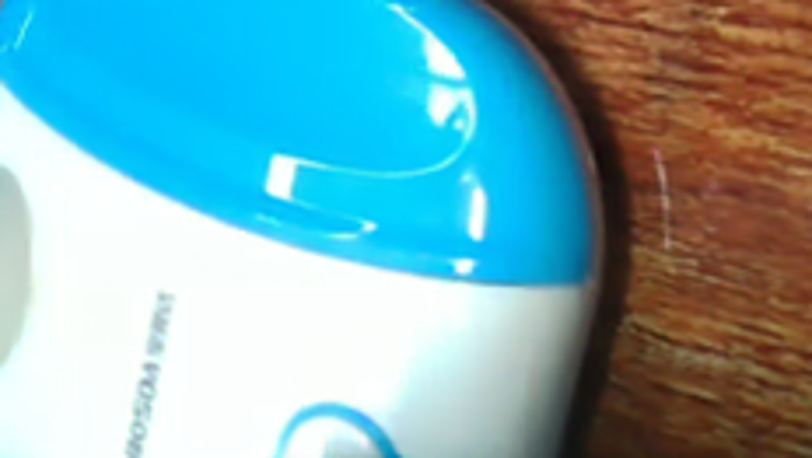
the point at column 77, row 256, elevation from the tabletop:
1.4 inches
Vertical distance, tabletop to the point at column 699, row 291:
0.0 inches
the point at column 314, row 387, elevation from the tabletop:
1.3 inches
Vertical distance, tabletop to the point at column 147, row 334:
1.4 inches
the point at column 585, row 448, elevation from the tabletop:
0.0 inches
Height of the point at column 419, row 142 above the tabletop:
1.1 inches
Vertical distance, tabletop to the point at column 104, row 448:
1.4 inches
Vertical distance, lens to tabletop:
10.0 inches
